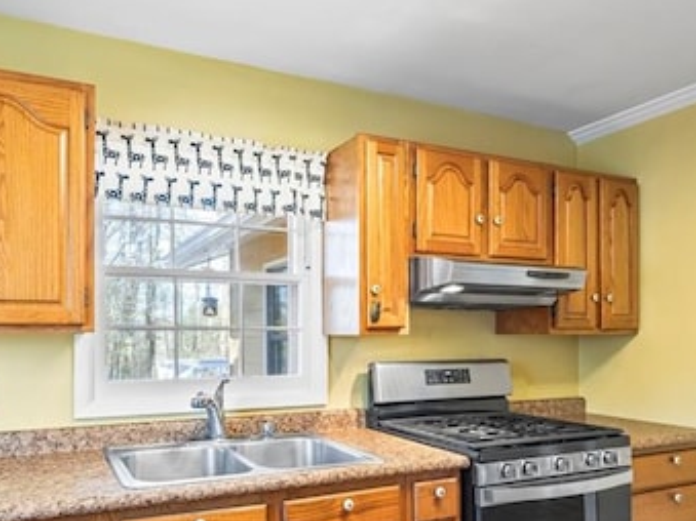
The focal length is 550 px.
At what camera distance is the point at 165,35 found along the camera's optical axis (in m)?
2.08

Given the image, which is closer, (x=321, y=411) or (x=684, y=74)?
(x=321, y=411)

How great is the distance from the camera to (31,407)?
1726 mm

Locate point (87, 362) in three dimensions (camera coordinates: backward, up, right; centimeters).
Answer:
(-184, -36, -94)

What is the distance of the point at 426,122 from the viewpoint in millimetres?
2876

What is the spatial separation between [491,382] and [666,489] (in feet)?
2.57

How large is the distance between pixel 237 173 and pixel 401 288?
2.59ft

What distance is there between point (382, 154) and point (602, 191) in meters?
1.26

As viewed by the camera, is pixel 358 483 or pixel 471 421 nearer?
pixel 358 483

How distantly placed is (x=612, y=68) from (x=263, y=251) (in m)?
1.63

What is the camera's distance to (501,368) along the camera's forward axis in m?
2.80

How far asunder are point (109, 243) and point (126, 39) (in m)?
0.76

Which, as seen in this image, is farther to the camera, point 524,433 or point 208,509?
point 524,433

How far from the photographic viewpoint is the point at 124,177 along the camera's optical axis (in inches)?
75.8

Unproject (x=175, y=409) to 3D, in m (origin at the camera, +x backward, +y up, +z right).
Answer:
(-2.00, -0.57, -0.67)

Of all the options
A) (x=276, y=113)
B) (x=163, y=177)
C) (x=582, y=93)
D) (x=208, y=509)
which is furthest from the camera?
(x=582, y=93)

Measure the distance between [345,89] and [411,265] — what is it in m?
0.88

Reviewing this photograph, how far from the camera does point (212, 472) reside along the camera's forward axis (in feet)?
6.12

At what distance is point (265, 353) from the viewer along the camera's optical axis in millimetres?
2337

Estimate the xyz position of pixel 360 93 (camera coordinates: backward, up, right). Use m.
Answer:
(-2.67, 0.74, 0.03)

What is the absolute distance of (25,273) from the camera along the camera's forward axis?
1.48 m

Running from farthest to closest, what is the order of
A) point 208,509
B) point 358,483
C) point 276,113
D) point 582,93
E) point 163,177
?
point 582,93
point 276,113
point 163,177
point 358,483
point 208,509

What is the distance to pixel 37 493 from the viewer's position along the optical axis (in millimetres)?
1261
